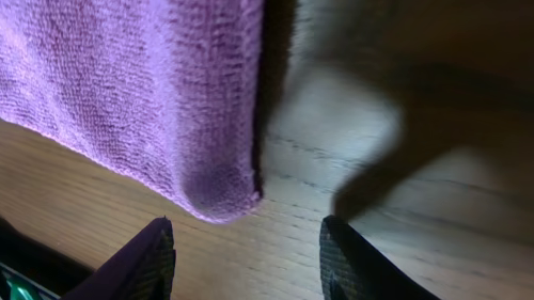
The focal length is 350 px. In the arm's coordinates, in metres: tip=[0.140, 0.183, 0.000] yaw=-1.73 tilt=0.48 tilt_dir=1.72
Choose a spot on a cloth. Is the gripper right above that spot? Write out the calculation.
Cloth: at (82, 26)
Spot straight below the gripper: (266, 202)
Gap right in the picture ≈ -0.058 m
Gap up in the picture ≈ 0.048 m
Picture right, in the arm's axes = (cos(yaw), sin(yaw)) = (cos(-1.73), sin(-1.73)) = (-0.159, -0.987)
Picture up, in the arm's axes = (-sin(yaw), cos(yaw)) = (0.987, -0.159)
Move = gap right · picture right + gap up · picture up = -0.058 · (-0.159, -0.987) + 0.048 · (0.987, -0.159) = (0.057, 0.050) m
Target = tip + move = (0.140, 0.183) + (0.057, 0.050) = (0.197, 0.233) m
Length of the move = √(0.057² + 0.050²) = 0.076 m
Lined up (within 0.02 m)? 0.076 ≥ 0.02, so no
